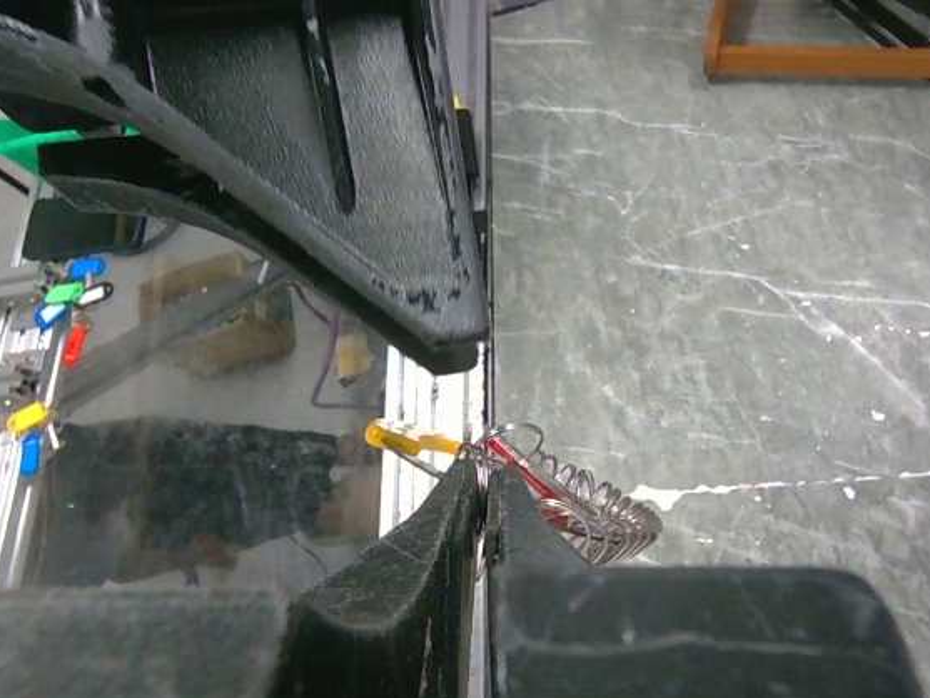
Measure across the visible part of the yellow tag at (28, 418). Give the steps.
True span ≈ 4.6 cm
Opposite edges: (8, 428), (47, 409)
Span in the image = √((47 − 8)² + (428 − 409)²) = 43 px
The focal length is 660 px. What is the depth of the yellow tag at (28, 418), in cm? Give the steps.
Depth = focal length × true span / span in the image = 660 × 4.6 / 43 = 70.6 cm
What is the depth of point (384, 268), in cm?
14.2
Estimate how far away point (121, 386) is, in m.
0.665
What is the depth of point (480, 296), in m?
0.145
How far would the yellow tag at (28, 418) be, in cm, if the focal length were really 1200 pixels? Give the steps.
Depth = focal length × true span / span in the image = 1200 × 4.6 / 43 = 128.4 cm
